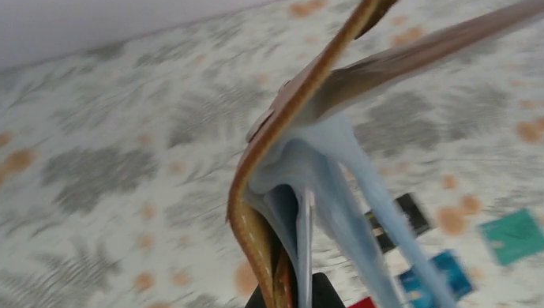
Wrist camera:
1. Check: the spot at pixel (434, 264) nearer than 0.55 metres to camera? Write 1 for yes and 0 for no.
1
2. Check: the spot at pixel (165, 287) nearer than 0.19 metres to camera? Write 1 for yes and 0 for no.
0
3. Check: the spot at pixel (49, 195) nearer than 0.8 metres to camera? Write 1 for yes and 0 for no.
1
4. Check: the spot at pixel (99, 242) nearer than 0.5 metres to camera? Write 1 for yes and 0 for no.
1
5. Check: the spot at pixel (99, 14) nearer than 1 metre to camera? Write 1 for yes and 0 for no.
1
